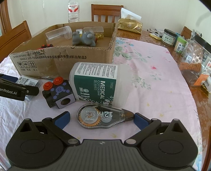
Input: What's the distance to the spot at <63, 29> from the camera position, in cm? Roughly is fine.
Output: Approx. 27 centimeters.
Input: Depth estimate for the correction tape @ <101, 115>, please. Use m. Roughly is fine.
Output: Approx. 0.14 meters.
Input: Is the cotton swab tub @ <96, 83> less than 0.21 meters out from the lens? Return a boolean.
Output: True
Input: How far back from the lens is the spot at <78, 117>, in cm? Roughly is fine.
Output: Approx. 14 centimeters.
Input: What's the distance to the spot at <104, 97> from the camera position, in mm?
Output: Approx. 141 millimeters.
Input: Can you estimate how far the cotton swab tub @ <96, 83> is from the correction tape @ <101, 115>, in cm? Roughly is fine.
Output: Approx. 5 centimeters.
